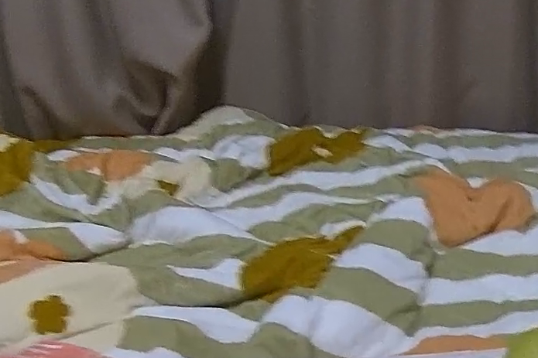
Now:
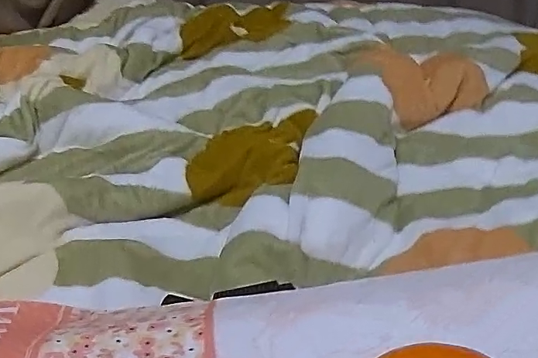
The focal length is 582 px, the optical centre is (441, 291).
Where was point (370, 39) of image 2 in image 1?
[430, 164]
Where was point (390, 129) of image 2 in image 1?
[427, 246]
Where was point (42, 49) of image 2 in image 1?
[147, 156]
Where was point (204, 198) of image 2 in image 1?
[253, 294]
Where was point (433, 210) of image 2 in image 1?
[445, 319]
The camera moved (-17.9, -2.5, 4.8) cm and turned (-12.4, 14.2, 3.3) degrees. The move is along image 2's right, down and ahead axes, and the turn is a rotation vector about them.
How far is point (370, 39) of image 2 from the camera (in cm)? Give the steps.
Same point in image 1: (430, 164)
Lens distortion: too large to triangulate
Estimated depth ≈ 94.1 cm
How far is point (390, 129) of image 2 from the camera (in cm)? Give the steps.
Same point in image 1: (427, 246)
Lens distortion: too large to triangulate
Estimated depth ≈ 77.9 cm
